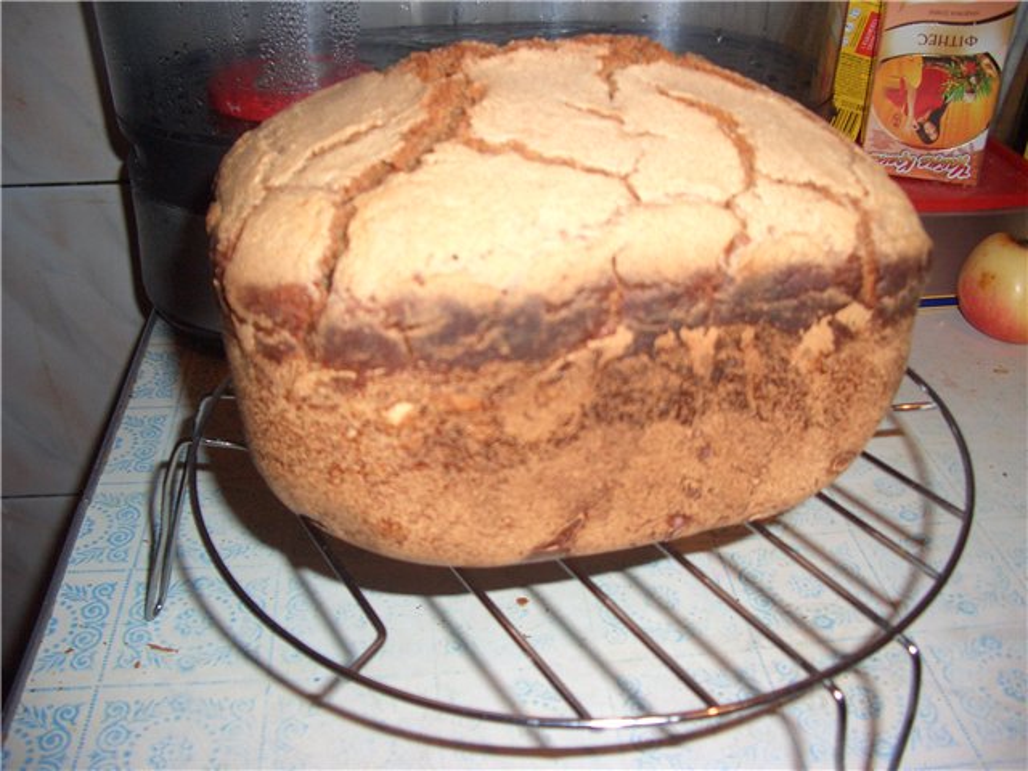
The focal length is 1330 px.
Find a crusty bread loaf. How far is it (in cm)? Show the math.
Pixel: (556, 302)
Edges: (224, 307), (917, 293)
Size in pixels = sqrt((917 - 224)^2 + (307 - 293)^2) = 693 px
True size: about 19.0 cm
Depth = focal length * true size / size in pixels = 1330 * 19.0 / 693 = 36.5 cm
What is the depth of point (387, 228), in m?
0.34
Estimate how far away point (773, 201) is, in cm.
36.3
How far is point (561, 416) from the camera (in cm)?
36.1
